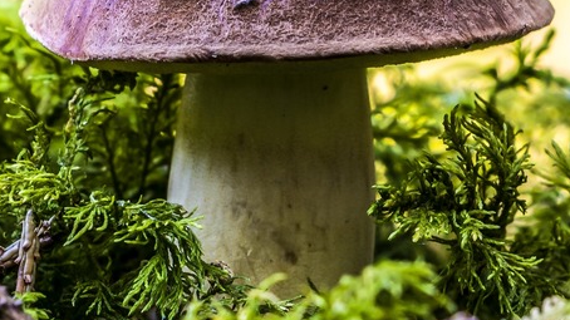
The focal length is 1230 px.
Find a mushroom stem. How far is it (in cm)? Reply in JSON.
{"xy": [279, 172], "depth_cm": 20.9}
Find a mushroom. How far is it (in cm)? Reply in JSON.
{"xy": [281, 20], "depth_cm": 17.8}
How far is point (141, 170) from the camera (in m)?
0.247
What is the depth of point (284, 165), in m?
0.209
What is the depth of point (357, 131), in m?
0.215
